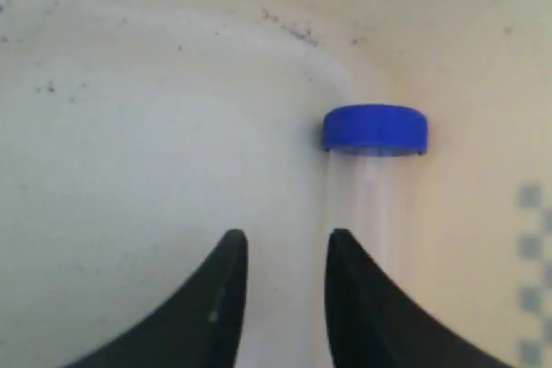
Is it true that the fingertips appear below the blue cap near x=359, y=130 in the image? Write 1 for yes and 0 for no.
1.
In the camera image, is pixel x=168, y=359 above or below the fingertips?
Below.
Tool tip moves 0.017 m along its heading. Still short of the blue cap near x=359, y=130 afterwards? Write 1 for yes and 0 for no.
1
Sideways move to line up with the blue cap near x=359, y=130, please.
Right by 2.2 cm.
